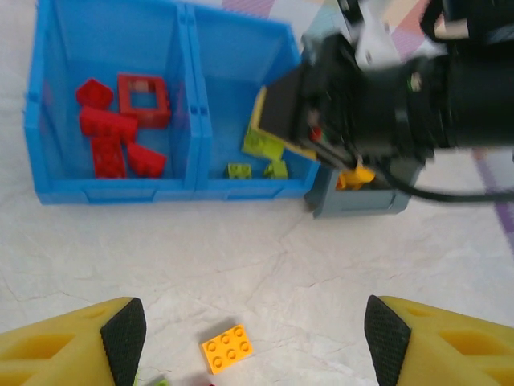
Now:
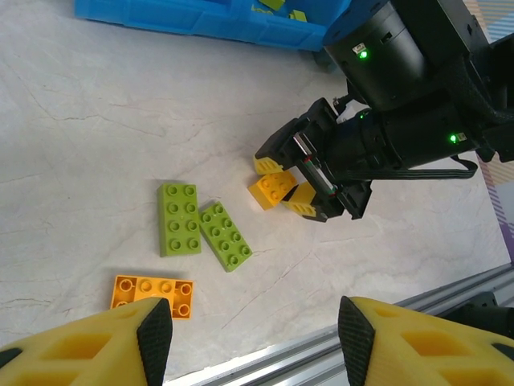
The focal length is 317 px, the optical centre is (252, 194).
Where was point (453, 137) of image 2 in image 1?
moved
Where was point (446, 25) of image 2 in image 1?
moved
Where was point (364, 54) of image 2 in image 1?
moved
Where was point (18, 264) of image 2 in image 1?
out of view
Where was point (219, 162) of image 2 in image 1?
[176, 330]
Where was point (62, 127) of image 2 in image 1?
[23, 308]
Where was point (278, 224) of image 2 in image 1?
out of view
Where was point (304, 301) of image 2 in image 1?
out of view
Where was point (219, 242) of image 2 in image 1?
out of view
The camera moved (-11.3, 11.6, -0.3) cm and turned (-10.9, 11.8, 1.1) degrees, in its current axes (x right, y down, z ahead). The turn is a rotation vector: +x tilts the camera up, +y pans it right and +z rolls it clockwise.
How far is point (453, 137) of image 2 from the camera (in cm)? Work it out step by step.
Same point in image 1: it moved, so can't triangulate
Depth by eye ≈ 20.2 cm
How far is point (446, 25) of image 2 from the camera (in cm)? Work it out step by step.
Same point in image 1: it moved, so can't triangulate
Depth by eye ≈ 16.7 cm
